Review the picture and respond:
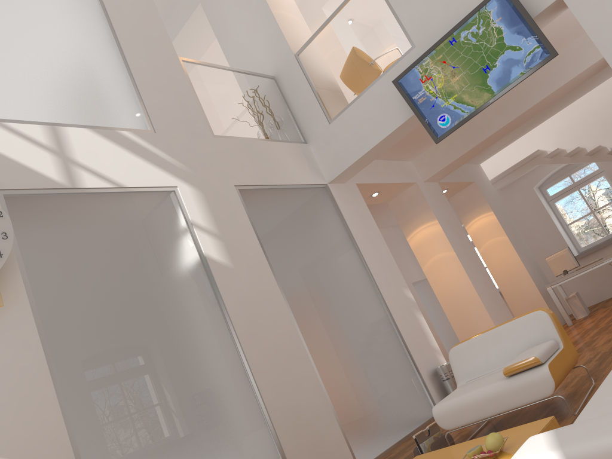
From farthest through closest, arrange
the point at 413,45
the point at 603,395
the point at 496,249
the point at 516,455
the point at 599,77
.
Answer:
the point at 496,249
the point at 599,77
the point at 413,45
the point at 603,395
the point at 516,455

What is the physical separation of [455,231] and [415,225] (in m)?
0.64

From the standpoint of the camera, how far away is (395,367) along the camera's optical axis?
5768 mm

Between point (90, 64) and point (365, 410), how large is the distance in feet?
13.9

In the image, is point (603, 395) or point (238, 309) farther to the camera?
point (238, 309)

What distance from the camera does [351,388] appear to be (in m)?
5.15

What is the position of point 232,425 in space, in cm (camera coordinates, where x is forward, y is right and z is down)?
(411, -57, 152)

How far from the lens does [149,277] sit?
428cm

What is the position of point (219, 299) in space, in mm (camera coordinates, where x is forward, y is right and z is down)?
(4627, -754, 608)

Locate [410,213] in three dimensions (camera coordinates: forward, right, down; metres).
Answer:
(8.45, 1.66, -0.25)

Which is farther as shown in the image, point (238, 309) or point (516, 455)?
point (238, 309)

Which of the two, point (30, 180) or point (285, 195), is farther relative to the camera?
point (285, 195)

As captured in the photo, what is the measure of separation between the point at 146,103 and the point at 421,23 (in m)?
3.00

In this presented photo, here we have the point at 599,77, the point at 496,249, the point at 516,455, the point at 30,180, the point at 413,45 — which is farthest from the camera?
the point at 496,249

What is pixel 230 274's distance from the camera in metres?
4.84

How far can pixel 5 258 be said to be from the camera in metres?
3.47

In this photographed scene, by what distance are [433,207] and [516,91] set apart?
6.68ft

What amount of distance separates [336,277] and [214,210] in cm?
159

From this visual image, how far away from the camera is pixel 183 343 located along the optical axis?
4178 mm

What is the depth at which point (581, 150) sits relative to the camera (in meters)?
9.87

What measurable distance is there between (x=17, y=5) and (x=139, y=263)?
2.66m

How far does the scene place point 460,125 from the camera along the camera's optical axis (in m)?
5.38

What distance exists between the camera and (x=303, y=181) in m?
6.31
